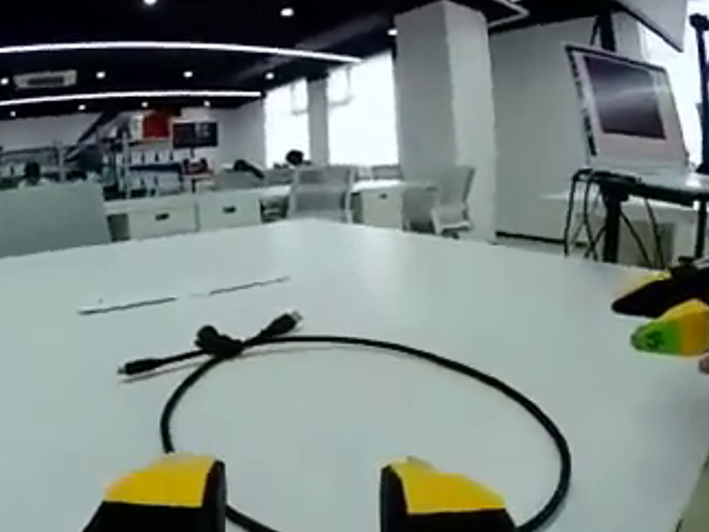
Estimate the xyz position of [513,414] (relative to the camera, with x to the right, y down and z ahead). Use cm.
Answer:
(11.0, 10.1, 29.1)

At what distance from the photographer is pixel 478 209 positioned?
4614 millimetres

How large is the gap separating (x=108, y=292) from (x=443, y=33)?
4378mm

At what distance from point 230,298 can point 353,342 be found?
22.6 centimetres

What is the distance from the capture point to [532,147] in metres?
5.121

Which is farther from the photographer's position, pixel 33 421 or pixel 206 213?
pixel 206 213

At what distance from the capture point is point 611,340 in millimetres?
397

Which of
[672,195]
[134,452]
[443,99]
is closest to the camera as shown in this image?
[134,452]

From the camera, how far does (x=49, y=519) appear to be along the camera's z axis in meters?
0.171

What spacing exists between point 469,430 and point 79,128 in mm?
6634

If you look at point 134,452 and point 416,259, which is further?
point 416,259

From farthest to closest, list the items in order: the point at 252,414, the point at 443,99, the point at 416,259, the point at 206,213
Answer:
the point at 443,99 → the point at 206,213 → the point at 416,259 → the point at 252,414

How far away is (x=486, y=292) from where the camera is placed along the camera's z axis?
0.582 meters

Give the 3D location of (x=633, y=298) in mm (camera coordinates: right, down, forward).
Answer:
(188, 24, 269)

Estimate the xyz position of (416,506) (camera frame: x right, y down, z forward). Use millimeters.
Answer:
(14, 49, 85)

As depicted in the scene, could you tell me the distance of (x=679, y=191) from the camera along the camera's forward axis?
565 millimetres

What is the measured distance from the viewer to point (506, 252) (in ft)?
2.662

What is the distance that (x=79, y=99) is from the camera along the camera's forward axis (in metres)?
5.170

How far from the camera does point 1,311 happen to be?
0.483m

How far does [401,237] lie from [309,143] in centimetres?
556.5

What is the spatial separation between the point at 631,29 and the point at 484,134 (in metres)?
2.111

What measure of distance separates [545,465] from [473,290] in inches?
14.50

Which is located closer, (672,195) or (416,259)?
(672,195)
